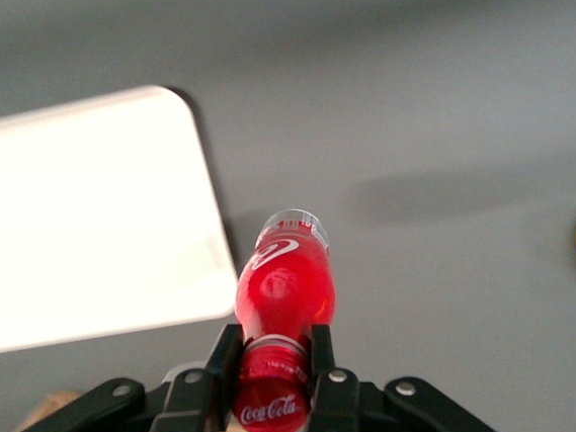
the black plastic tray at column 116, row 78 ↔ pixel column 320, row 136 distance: not in frame
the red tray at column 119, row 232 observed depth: not in the image
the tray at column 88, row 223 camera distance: 442 mm
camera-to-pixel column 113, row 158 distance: 418 mm
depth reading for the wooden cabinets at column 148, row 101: no wooden cabinets visible
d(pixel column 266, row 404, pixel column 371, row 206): 327 mm
